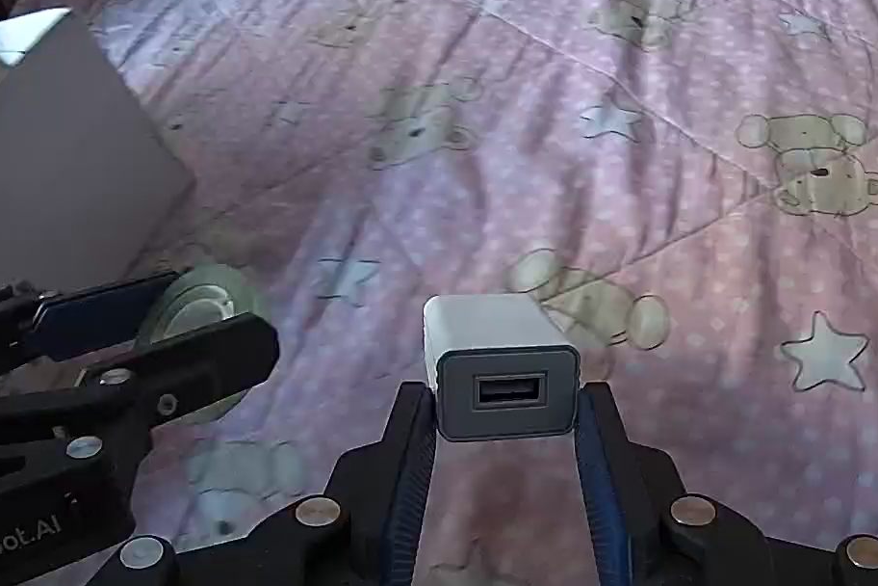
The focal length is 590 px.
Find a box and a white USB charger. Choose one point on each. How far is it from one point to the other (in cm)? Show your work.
Box: at (23, 164), depth ≈ 19.2 cm
White USB charger: at (500, 364), depth ≈ 11.3 cm
Offset across the image ≈ 21.4 cm
Depth offset = 19.2 − 11.3 = 7.9 cm
Distance = √(offset across the image² + depth offset²) = √(21.4² + 7.9²) = 22.8 cm
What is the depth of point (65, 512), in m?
0.069
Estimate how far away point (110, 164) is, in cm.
23.6
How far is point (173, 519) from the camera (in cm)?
17.4
